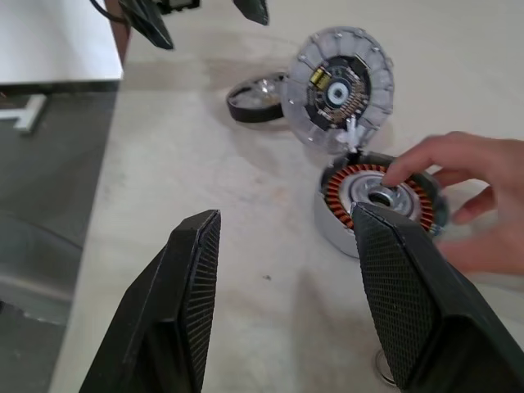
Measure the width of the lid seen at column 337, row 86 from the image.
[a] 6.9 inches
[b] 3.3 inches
b
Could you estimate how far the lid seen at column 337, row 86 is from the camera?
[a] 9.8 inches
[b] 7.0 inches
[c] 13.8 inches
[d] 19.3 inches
a
